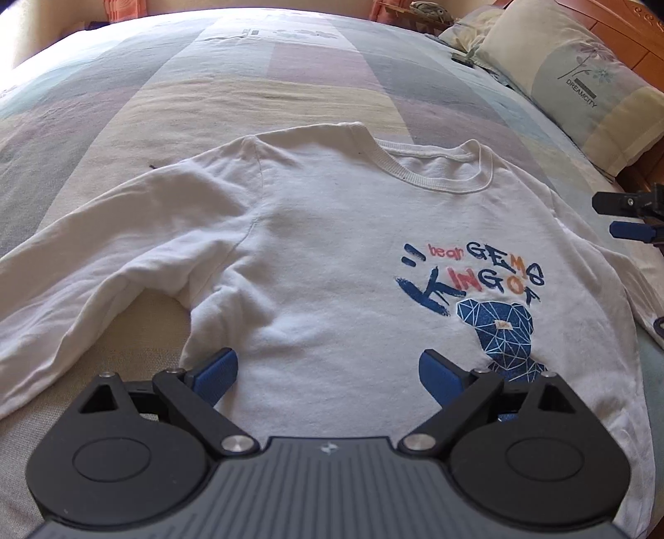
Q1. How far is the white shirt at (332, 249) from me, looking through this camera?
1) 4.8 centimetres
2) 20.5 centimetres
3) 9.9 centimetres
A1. 2)

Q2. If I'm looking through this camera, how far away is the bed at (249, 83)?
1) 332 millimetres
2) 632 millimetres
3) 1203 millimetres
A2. 1)

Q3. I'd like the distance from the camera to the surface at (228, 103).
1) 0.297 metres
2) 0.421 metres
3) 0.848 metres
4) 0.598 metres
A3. 1)

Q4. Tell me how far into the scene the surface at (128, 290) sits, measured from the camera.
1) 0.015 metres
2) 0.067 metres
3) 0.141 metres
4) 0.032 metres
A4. 3)

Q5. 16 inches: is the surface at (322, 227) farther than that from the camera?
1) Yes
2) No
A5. 2)

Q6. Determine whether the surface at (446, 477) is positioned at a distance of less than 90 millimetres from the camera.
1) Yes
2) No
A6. 1)

